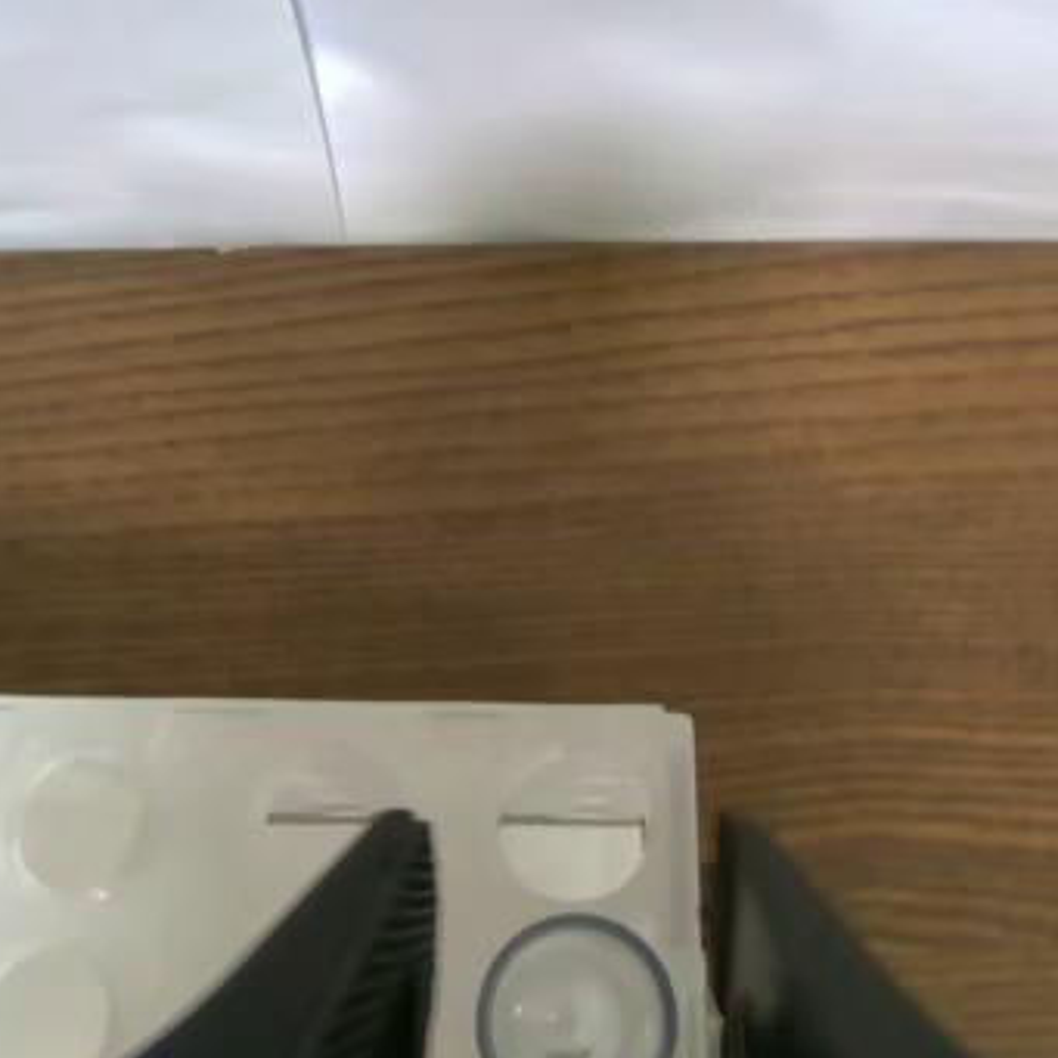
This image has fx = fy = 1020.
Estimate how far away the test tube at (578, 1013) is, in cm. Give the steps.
Physical span ≈ 2.2 cm
Edge pixels: (482, 1013), (674, 1013)
Span in the image = 674 − 482 = 192 px
Distance = focal length × physical span / span in the image = 1020 × 2.2 / 192 = 11.7 cm
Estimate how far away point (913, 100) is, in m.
0.240
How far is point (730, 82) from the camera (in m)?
0.233
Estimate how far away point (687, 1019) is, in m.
0.115
